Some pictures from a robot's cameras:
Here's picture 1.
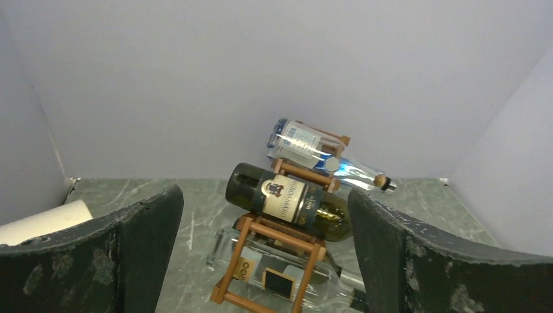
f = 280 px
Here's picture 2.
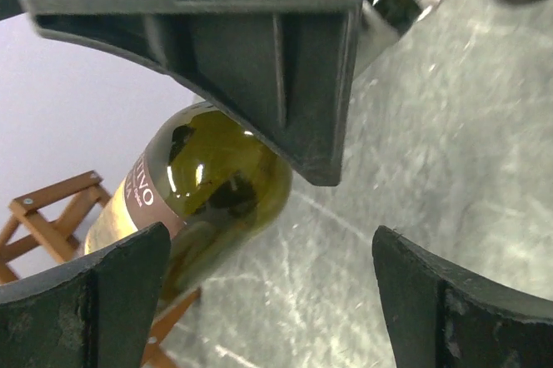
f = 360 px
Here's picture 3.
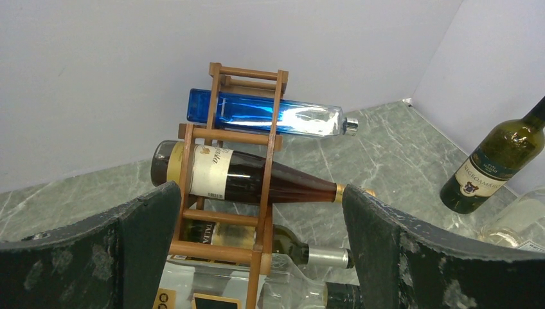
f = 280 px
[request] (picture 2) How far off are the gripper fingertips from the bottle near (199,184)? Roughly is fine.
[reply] 38mm
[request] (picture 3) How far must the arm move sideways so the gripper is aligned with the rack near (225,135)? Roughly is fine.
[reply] 56mm left
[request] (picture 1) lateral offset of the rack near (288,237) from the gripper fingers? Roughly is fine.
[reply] 23mm right
